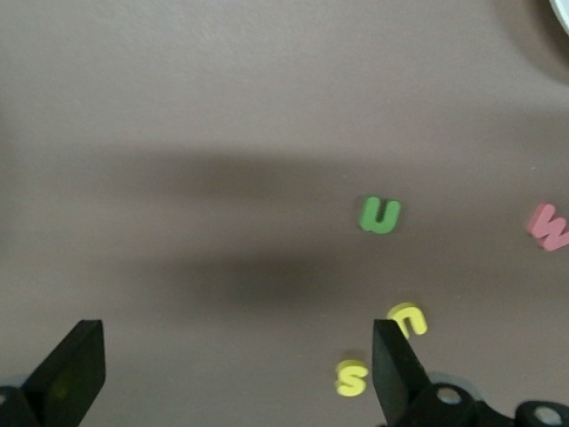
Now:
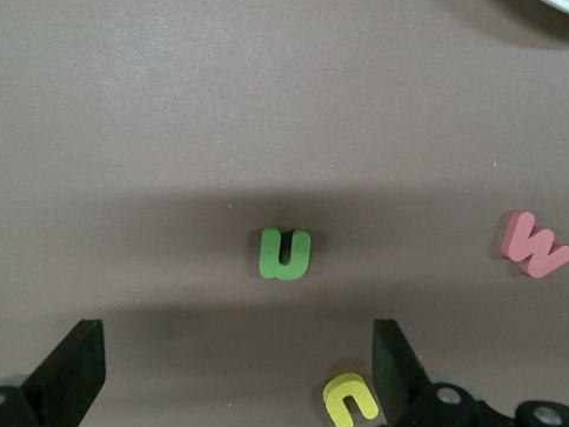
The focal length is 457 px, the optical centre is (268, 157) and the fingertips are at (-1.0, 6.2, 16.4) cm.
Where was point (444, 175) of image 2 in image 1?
[496, 172]
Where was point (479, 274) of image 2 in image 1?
[508, 244]
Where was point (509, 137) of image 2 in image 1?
[546, 149]
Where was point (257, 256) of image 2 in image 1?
[359, 214]
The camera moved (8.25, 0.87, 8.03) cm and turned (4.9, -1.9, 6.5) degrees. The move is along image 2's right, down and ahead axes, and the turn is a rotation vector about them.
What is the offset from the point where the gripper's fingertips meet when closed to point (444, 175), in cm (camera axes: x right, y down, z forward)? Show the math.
In image 1: (496, 172)
Lens distortion: small
Without the rotation = (496, 172) rotated by (-4.9, 1.9, -6.5) degrees = (519, 184)
Parallax in x = 519 − 444 = 75 px
Pixels from centre = 519 − 268 = 251 px
Depth = (focal length × move right − pixels from centre × move ahead) ÷ parallax = (457 × 8.25 − 251 × 8.03) ÷ 75 = (3770.25 − 2015.53) ÷ 75 = 1754.72 ÷ 75 = 23.4 cm
Right of the camera ≈ 9.1 cm
Down from the camera ≈ 1.0 cm
Offset = (right, down, depth) − fingertips = (9.1, 1.0, 23.4) − (-1.0, 6.2, 16.4) = (10.1, -5.2, 7.0) cm
Between the fingers? no
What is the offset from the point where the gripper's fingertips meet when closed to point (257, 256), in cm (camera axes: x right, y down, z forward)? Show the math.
In image 1: (359, 214)
Lens distortion: small
Without the rotation = (359, 214) rotated by (-4.9, 1.9, -6.5) degrees = (384, 243)
Parallax in x = 384 − 257 = 127 px
Pixels from centre = 384 − 268 = 116 px
Depth = (focal length × move right − pixels from centre × move ahead) ÷ parallax = (457 × 8.25 − 116 × 8.03) ÷ 127 = (3770.25 − 931.48) ÷ 127 = 2838.77 ÷ 127 = 22.4 cm
Right of the camera = (x − centre x) × depth ÷ focal length = (257 − 268) × 22.4 ÷ 457 = -0.5 cm
Down from the camera = (y − centre y) × depth ÷ focal length = (256 − 157) × 22.4 ÷ 457 = 4.9 cm
Offset = (right, down, depth) − fingertips = (-0.5, 4.9, 22.4) − (-1.0, 6.2, 16.4) = (0.5, -1.3, 6.0) cm
Between the fingers? no
